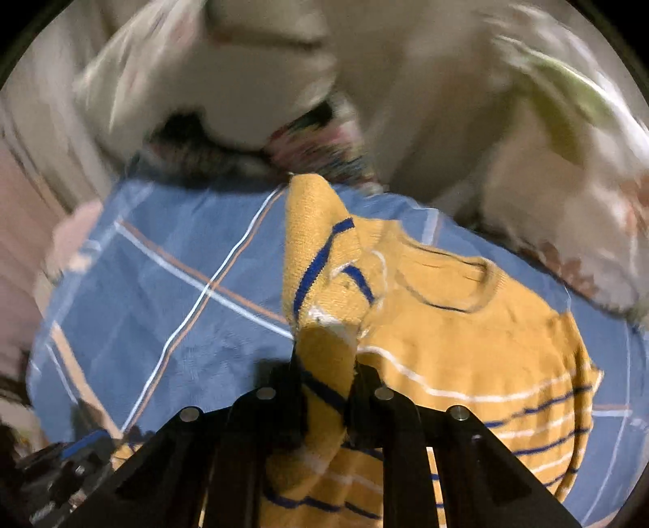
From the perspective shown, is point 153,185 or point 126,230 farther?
point 153,185

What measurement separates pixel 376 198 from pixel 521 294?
0.595 ft

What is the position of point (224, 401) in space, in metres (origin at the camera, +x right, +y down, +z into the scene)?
(-0.078, 0.099, 0.174)

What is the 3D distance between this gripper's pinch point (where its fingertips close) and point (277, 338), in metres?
0.078

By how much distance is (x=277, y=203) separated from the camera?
0.262 meters

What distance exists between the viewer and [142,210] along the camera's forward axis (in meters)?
0.282

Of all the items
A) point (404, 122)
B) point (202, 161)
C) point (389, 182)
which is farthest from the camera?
point (389, 182)

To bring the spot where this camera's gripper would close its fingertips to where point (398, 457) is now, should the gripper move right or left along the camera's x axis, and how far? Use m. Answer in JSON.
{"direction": "right", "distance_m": 0.018}

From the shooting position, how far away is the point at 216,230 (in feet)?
0.829

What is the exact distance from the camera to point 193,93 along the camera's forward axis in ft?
0.468

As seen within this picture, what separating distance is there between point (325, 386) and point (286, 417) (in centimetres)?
2.1

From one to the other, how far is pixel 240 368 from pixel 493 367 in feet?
0.685

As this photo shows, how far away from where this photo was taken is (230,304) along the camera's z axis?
8.46 inches

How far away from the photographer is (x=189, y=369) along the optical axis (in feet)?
0.614

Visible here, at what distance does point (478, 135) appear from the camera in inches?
7.18

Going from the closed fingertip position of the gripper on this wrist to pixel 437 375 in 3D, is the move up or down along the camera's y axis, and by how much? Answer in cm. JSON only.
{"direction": "down", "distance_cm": 3.6}

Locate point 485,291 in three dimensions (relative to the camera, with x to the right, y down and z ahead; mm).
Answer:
(149, 12, 190)

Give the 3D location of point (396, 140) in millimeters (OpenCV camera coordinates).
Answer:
(84, -155, 240)

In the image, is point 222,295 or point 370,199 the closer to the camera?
point 222,295

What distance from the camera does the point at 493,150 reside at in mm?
177

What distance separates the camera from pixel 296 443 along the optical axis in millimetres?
62

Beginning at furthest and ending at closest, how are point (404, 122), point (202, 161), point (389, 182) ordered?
point (389, 182), point (202, 161), point (404, 122)

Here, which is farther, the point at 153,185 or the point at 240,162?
the point at 153,185

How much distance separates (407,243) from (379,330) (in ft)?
0.300

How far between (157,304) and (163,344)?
1.71 inches

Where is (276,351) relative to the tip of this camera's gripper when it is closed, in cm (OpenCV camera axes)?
(-3.7, 2.1, 6.3)
